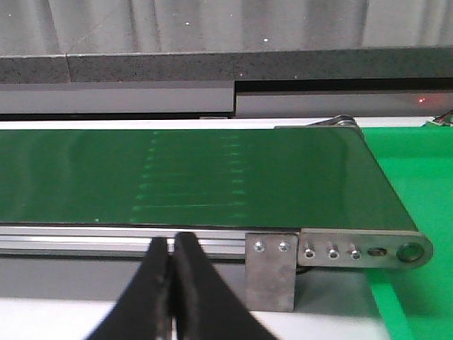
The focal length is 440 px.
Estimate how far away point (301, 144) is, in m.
0.389
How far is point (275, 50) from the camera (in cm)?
55.4
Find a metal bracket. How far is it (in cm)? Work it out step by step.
Location: (271, 252)
Edge pixels: (246, 272), (295, 272)
Span in the image = 295 − 246 = 49 px
Actual span ≈ 3.3 cm
Distance from the camera = focal length × actual span / span in the image = 440 × 3.3 / 49 = 29.6 cm
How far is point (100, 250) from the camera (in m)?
0.311
